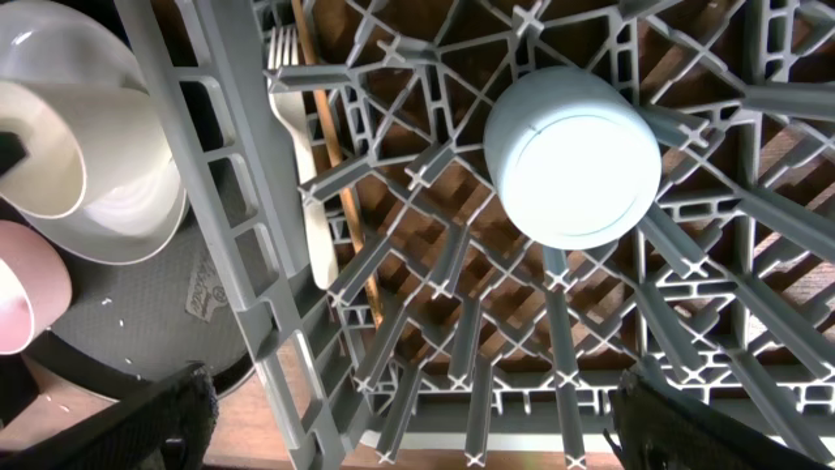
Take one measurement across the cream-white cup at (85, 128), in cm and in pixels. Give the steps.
Real size: about 7.0 cm
Opposite edges: (85, 85), (85, 205)
Size in pixels = 205 - 85 = 120 px
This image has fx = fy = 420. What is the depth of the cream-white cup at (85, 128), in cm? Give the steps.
Depth = focal length * real size / size in pixels = 420 * 7.0 / 120 = 24.5 cm
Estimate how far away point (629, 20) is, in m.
0.210
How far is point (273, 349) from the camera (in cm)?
23.9
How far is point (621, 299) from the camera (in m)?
0.275
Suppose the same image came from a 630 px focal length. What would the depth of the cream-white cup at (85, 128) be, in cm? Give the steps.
Depth = focal length * real size / size in pixels = 630 * 7.0 / 120 = 36.8 cm
